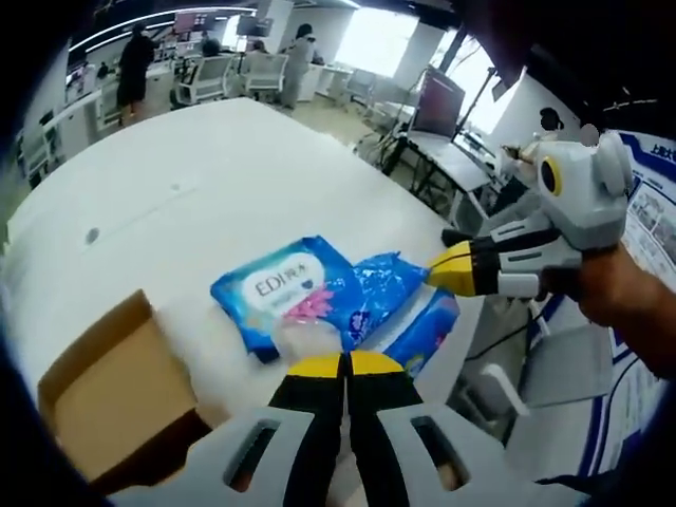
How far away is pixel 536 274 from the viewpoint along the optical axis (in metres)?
0.107

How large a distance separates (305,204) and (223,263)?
7.75 inches

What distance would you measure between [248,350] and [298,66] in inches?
143.26

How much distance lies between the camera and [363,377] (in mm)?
78

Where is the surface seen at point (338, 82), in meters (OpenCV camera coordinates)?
(-0.156, -3.389, 3.532)

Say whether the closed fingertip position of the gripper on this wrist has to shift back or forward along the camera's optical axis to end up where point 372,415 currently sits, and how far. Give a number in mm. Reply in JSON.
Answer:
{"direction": "back", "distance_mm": 67}

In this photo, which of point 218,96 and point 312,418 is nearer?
point 312,418

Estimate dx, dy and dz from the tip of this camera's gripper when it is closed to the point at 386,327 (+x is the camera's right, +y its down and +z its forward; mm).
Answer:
(27, -3, 7)

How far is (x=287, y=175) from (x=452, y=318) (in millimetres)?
434

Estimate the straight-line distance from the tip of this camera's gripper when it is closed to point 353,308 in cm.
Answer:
1.9

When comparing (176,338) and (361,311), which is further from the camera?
(176,338)

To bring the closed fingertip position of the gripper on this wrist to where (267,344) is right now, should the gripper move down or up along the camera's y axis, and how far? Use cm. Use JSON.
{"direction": "down", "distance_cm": 4.4}

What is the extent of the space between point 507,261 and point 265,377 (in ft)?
0.863

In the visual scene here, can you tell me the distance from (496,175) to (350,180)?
1.578 meters

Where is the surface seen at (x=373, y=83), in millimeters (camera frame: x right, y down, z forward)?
(512, -3179, 3323)

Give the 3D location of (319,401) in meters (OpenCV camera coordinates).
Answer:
(-0.009, 0.053, 0.065)

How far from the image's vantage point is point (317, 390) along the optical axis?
0.072 meters

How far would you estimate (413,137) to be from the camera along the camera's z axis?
586 mm

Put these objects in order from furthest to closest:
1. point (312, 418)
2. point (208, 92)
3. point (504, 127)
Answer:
point (504, 127)
point (208, 92)
point (312, 418)

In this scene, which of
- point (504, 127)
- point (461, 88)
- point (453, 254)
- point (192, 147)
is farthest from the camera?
point (504, 127)

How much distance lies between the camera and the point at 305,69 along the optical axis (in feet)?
8.067

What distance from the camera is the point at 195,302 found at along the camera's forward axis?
237 millimetres

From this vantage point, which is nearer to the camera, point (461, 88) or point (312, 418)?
point (312, 418)

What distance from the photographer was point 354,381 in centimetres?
7.6

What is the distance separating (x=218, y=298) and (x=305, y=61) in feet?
11.788

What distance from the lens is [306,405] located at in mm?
63

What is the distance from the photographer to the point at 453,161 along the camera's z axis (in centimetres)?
61.5
